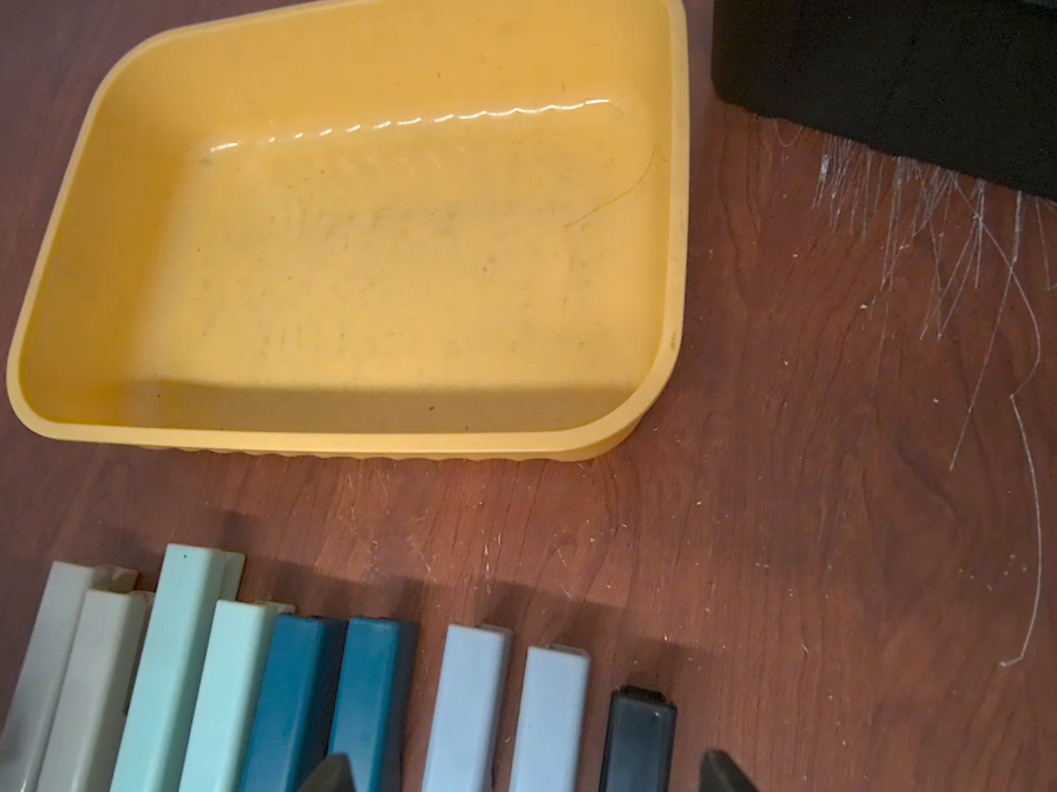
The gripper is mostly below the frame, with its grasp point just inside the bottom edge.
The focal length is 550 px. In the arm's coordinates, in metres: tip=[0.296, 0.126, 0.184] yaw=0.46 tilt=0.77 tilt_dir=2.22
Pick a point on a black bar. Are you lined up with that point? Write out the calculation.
Black bar: pixel (640, 736)
Spot straight below the gripper: (605, 704)
Error right in the picture ≈ 0.016 m
Error up in the picture ≈ -0.008 m
Picture right, in the arm's axes = (cos(yaw), sin(yaw)) = (cos(0.46), sin(0.46)) = (0.896, 0.444)
Picture up, in the arm's axes = (-sin(yaw), cos(yaw)) = (-0.444, 0.896)
Move = error right × picture right + error up × picture up = 0.016 × (0.896, 0.444) + (-0.008) × (-0.444, 0.896) = (0.018, 0.000) m
Goal = tip + move = (0.296, 0.126) + (0.018, 0.000) = (0.314, 0.126) m
Distance to move = √(0.018² + 0.000²) = 0.018 m
Lined up (within 0.02 m)? 0.018 < 0.02, so yes
